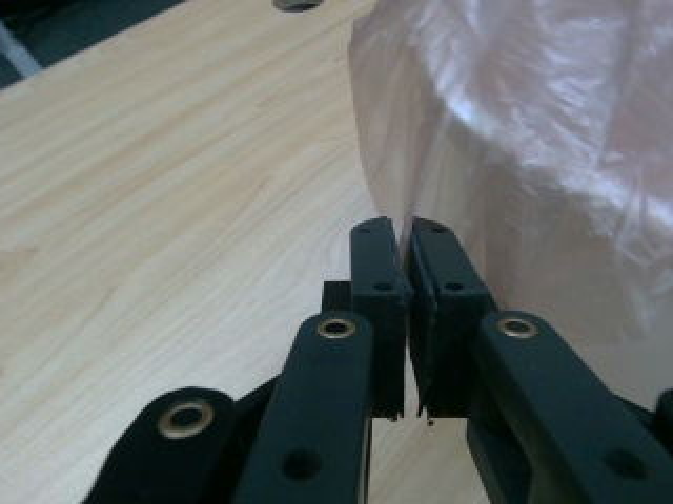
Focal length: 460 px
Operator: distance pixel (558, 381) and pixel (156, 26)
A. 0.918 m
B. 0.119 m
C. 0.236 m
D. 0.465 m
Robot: D. 0.465 m
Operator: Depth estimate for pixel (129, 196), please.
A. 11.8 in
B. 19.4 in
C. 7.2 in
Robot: A. 11.8 in
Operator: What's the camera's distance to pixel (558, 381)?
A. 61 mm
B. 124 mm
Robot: A. 61 mm
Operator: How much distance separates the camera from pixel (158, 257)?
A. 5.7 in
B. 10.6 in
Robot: B. 10.6 in
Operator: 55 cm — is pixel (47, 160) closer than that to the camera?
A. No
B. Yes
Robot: B. Yes
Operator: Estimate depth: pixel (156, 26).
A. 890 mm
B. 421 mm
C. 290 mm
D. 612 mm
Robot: B. 421 mm
